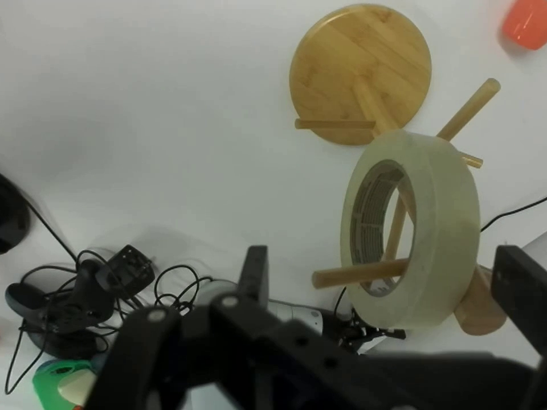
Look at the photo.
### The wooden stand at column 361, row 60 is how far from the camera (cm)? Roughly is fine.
Around 45 cm.

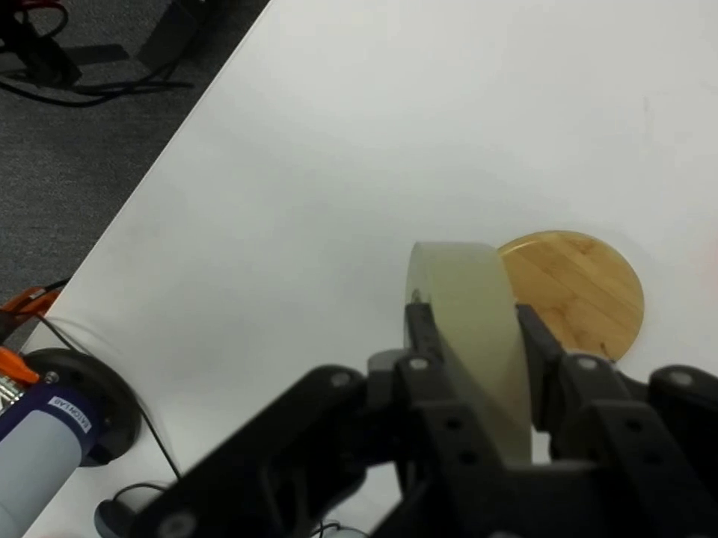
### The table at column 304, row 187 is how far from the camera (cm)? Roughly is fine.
Around 49 cm.

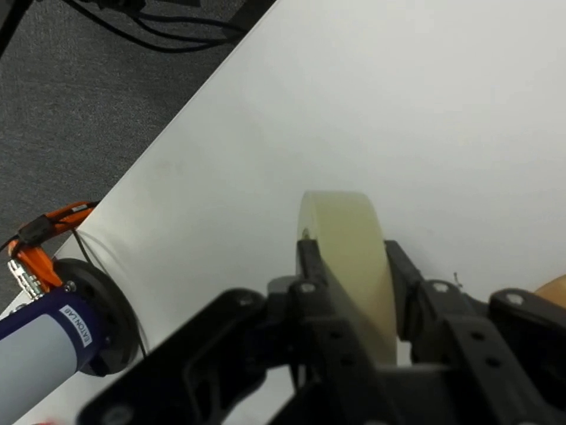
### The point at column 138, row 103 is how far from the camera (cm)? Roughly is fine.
Around 129 cm.

